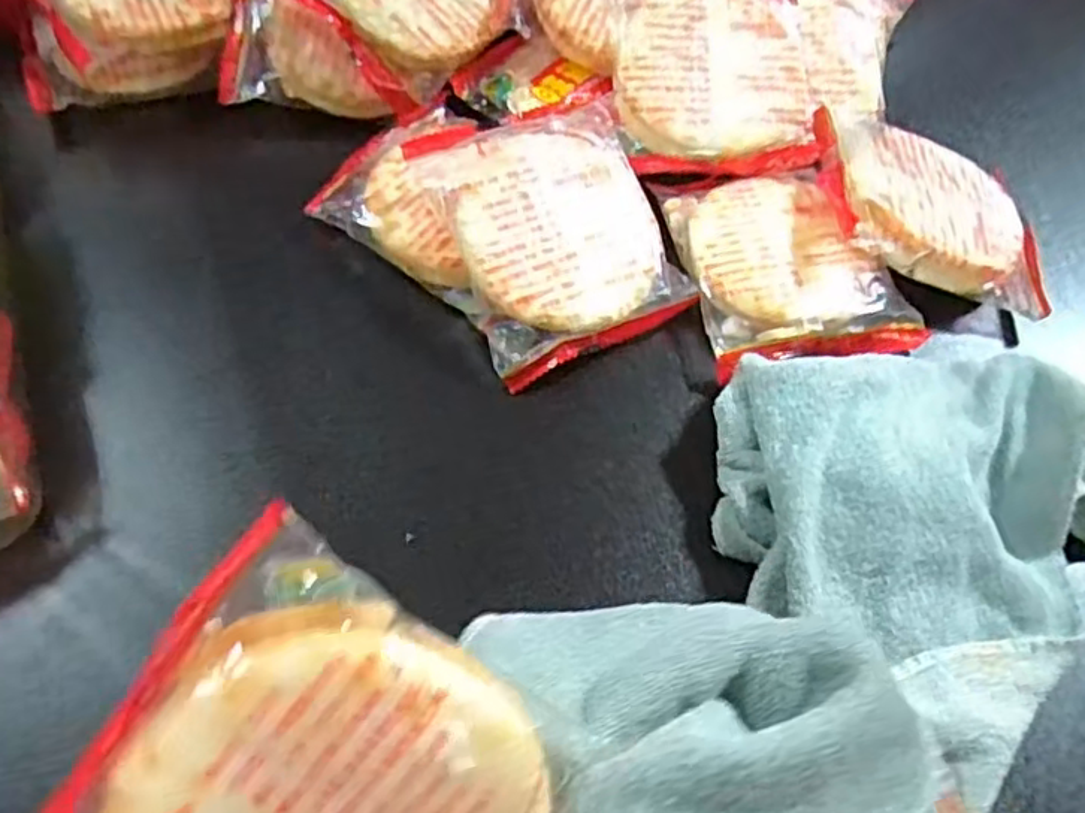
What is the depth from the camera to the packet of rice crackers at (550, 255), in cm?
32.4
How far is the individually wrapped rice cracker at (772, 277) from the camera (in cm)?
34.0
